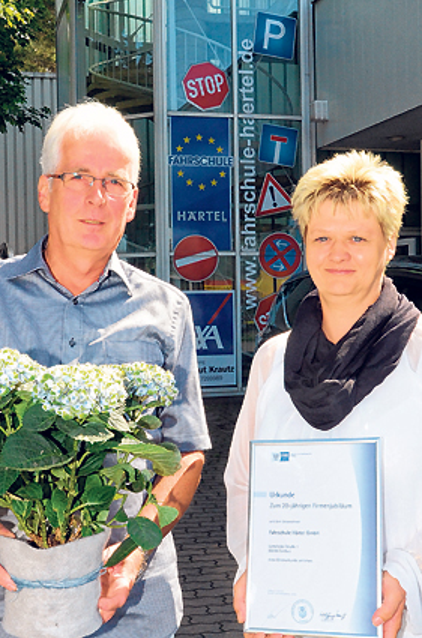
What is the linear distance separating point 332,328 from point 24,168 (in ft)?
64.9

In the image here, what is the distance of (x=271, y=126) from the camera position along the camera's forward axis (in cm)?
1344

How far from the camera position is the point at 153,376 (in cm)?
160

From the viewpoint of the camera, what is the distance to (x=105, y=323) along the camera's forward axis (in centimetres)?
189

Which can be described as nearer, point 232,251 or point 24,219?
point 232,251

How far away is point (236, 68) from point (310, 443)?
40.1 feet

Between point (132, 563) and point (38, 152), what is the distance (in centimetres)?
1973

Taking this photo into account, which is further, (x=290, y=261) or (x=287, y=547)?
(x=290, y=261)

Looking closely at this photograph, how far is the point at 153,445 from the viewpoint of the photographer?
1541 millimetres

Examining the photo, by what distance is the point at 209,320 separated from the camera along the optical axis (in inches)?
513

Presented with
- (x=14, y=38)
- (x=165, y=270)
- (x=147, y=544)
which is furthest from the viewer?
(x=165, y=270)

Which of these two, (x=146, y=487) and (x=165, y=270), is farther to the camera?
(x=165, y=270)

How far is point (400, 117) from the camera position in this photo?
36.3 feet

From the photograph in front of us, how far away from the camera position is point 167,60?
1293cm

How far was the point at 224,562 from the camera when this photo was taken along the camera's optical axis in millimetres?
5362

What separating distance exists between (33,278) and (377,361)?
0.75 metres

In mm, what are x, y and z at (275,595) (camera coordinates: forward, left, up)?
(1606, -118, -504)

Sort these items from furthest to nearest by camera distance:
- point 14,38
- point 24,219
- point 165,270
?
point 24,219 → point 165,270 → point 14,38

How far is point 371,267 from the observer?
177 cm

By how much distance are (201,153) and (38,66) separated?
1867 centimetres

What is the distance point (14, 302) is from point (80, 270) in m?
0.15

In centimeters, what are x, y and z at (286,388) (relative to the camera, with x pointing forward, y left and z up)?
(178, -15, -14)

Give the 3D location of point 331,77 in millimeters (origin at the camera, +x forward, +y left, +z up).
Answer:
(13010, -1767, 3557)
